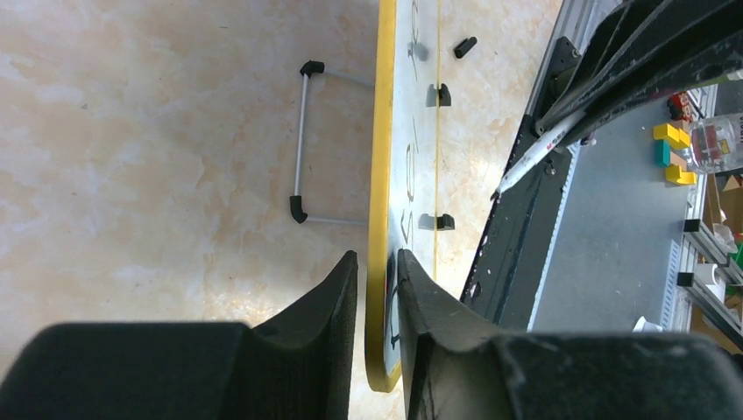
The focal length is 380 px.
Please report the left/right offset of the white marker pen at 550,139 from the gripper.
Something like 10.7 cm to the right.
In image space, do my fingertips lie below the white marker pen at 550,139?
Yes.
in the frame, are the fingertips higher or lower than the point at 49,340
In the frame, the fingertips appear higher than the point at 49,340.
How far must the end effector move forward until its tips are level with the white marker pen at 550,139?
10.3 cm ahead.
